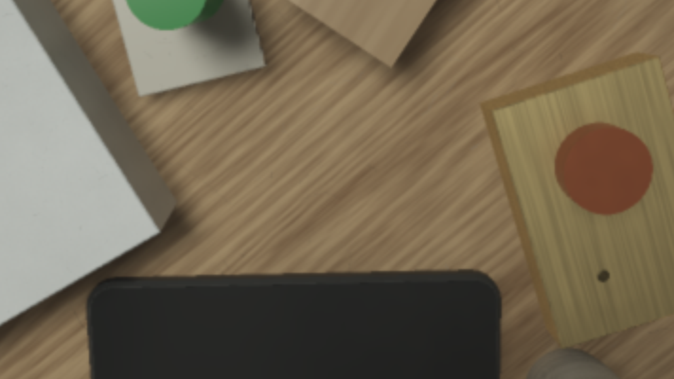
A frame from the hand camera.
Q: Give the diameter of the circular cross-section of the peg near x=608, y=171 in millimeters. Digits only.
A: 29
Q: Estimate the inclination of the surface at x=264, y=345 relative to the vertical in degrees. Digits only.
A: 90
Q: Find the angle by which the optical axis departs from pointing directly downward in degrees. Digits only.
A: 13
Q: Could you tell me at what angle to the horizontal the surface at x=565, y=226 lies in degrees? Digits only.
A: 0
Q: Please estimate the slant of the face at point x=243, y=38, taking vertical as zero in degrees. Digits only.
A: 90
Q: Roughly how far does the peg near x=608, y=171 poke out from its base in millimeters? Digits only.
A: 11
